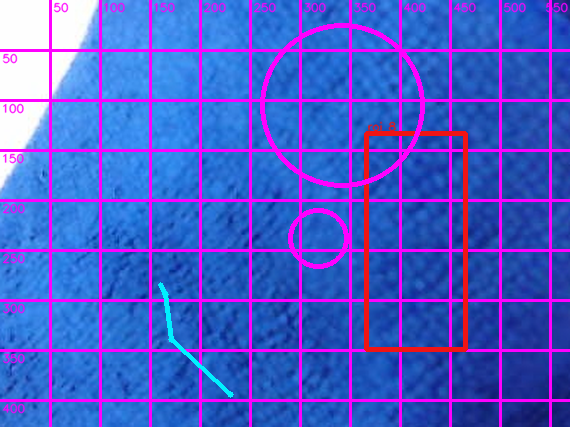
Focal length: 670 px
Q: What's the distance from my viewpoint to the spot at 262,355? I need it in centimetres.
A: 11.0 centimetres
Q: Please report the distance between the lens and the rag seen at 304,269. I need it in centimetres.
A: 10.6 centimetres
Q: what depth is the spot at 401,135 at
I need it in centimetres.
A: 9.7 centimetres
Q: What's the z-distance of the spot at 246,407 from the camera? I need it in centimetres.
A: 11.1 centimetres
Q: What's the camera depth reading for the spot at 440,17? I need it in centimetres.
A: 9.6 centimetres
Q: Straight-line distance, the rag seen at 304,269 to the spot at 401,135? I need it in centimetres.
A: 2.6 centimetres
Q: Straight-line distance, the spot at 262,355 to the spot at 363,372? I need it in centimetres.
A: 1.8 centimetres
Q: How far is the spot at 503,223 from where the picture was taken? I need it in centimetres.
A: 9.2 centimetres
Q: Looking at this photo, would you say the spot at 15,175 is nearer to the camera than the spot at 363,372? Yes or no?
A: no
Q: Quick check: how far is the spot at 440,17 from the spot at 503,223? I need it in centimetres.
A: 3.0 centimetres
